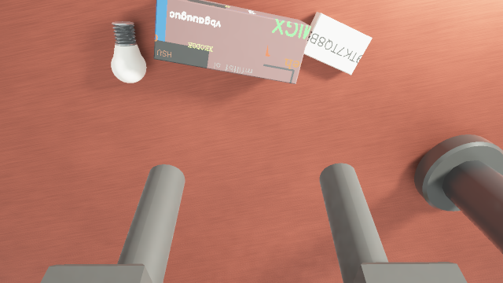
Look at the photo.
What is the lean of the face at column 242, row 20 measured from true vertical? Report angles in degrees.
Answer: Approximately 90°
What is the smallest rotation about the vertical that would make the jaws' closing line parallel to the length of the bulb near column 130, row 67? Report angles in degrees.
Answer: Approximately 87°
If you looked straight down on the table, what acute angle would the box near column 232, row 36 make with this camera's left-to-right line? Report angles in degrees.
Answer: Approximately 11°
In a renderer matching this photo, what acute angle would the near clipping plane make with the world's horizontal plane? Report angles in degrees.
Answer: Approximately 27°
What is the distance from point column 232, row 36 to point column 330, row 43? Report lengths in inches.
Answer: Approximately 3.5 inches
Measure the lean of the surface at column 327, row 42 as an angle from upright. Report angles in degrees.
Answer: Approximately 90°
